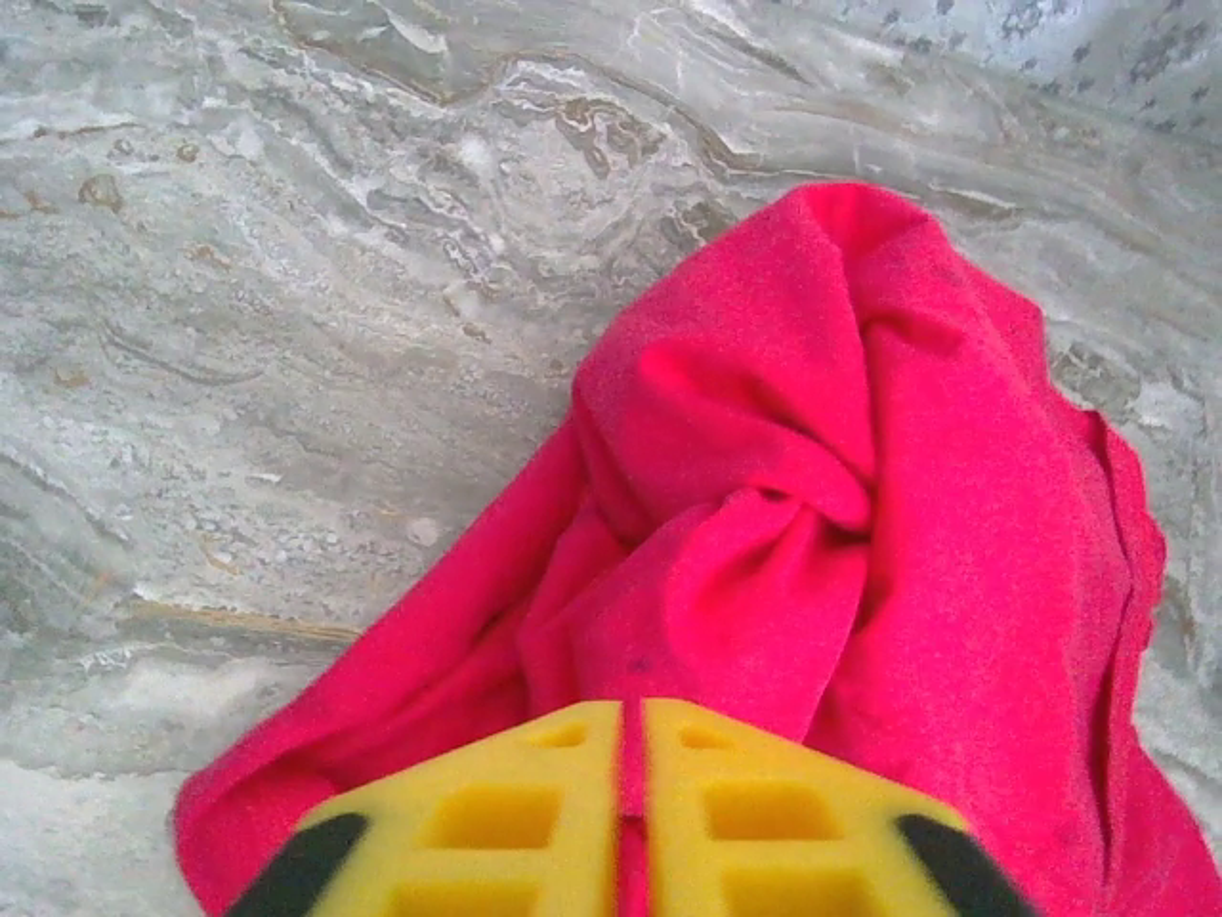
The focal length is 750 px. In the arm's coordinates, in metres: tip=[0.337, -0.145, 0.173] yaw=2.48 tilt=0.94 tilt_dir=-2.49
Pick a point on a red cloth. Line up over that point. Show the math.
Red cloth: pixel (821, 514)
Spot straight below the gripper: (458, 788)
Error right in the picture ≈ 0.069 m
Error up in the picture ≈ 0.059 m
Picture right, in the arm's axes = (cos(yaw), sin(yaw)) = (cos(2.48), sin(2.48)) = (-0.789, 0.614)
Picture up, in the arm's axes = (-sin(yaw), cos(yaw)) = (-0.614, -0.789)
Move = error right × picture right + error up × picture up = 0.069 × (-0.789, 0.614) + 0.059 × (-0.614, -0.789) = (-0.091, -0.004) m
New position = tip + move = (0.337, -0.145) + (-0.091, -0.004) = (0.246, -0.149) m
Length of the move = √((-0.091)² + (-0.004)²) = 0.091 m
Lined up before the move (within 0.02 m)? 0.091 ≥ 0.02, so no
